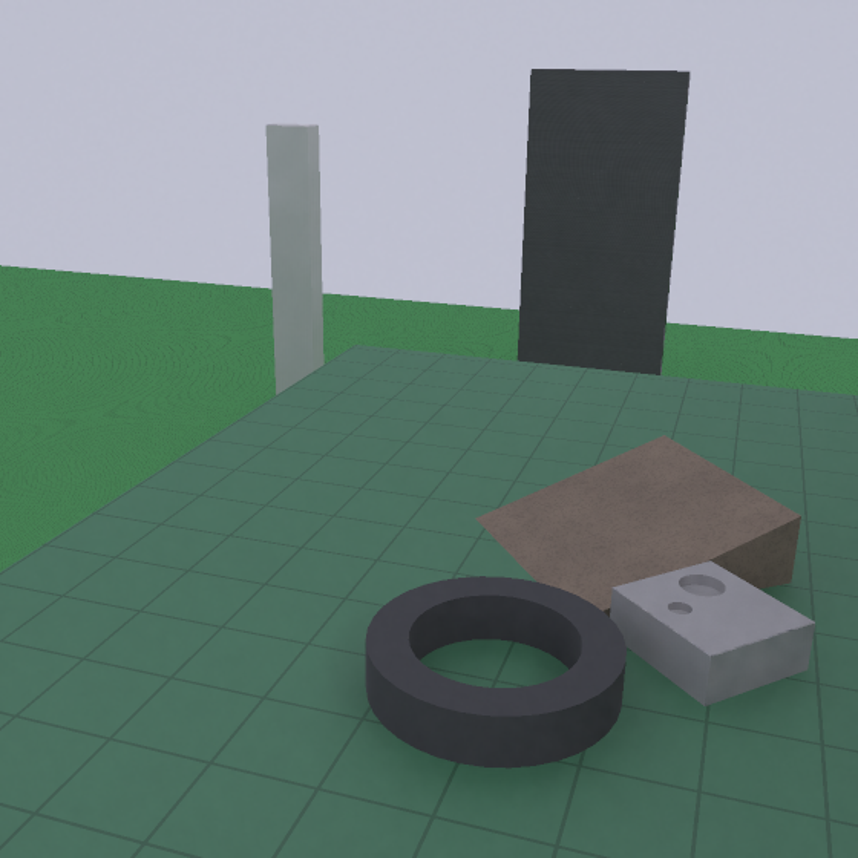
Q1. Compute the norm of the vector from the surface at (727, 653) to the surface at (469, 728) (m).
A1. 0.12 m.

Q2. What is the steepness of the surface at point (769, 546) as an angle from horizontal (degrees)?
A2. 90 degrees.

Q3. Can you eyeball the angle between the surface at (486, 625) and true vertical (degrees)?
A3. 0 degrees.

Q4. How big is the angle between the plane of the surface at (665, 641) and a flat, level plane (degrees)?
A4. 90 degrees.

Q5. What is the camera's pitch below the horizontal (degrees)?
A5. 20 degrees.

